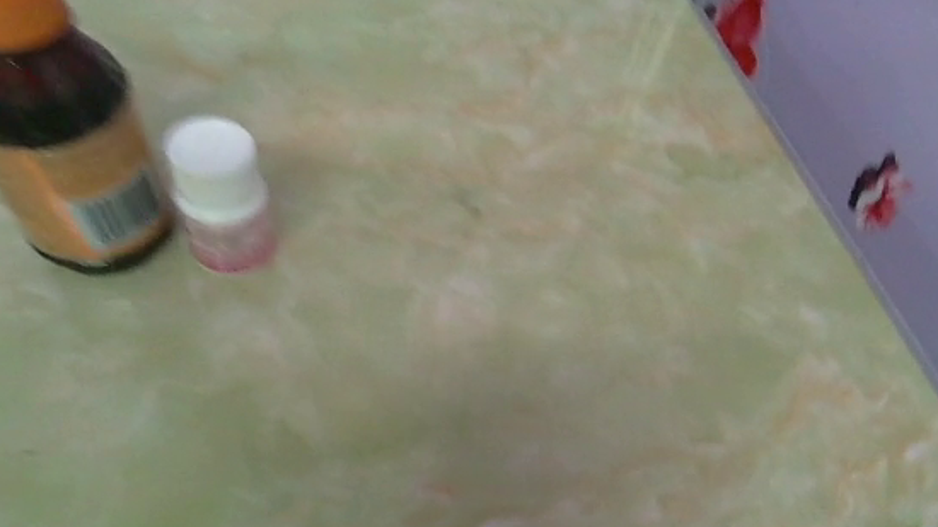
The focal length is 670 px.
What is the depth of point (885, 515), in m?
0.25
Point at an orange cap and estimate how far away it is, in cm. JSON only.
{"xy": [31, 9], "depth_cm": 15.9}
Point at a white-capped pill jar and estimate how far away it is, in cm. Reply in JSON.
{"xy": [220, 190], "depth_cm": 20.5}
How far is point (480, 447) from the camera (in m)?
0.23
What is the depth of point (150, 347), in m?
0.22
